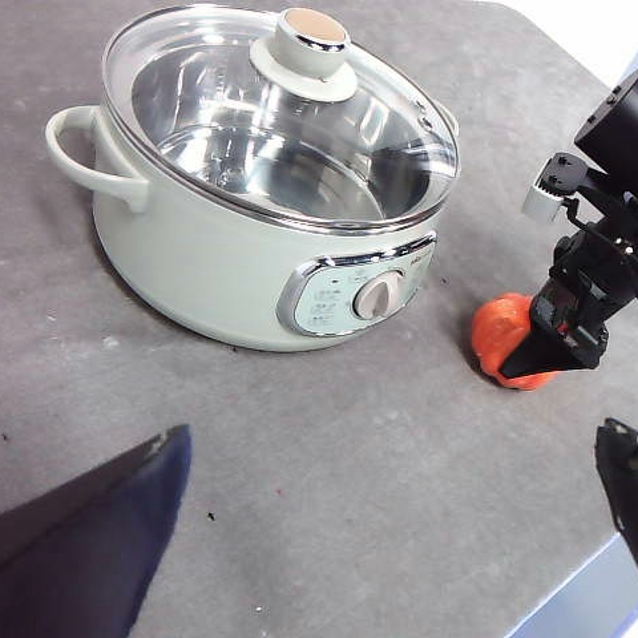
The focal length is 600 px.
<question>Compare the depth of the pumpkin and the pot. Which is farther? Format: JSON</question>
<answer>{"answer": "pumpkin"}</answer>
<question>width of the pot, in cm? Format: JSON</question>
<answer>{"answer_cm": 24.4}</answer>
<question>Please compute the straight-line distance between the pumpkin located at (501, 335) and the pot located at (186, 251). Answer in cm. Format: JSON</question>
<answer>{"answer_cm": 24.6}</answer>
